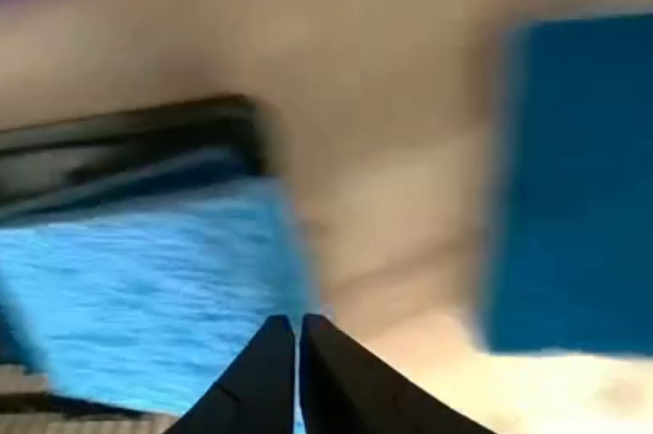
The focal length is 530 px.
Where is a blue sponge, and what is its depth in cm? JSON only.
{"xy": [632, 83], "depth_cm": 13.6}
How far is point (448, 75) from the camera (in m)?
0.154
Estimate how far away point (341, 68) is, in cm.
15.7
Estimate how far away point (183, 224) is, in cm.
12.9
